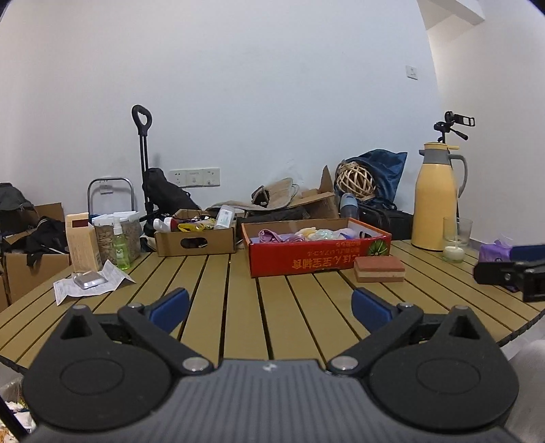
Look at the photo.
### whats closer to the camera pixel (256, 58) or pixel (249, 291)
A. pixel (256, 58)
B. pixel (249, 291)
B

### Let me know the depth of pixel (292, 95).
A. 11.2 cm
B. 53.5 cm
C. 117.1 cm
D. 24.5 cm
C

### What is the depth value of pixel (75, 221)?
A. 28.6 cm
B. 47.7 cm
B

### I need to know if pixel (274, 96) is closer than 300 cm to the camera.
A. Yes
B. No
A

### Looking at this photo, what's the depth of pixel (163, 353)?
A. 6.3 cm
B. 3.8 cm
A

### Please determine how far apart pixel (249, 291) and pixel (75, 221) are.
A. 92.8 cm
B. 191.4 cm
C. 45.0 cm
C

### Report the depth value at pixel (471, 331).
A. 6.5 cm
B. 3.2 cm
A

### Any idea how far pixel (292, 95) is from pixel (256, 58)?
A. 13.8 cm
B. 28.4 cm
B

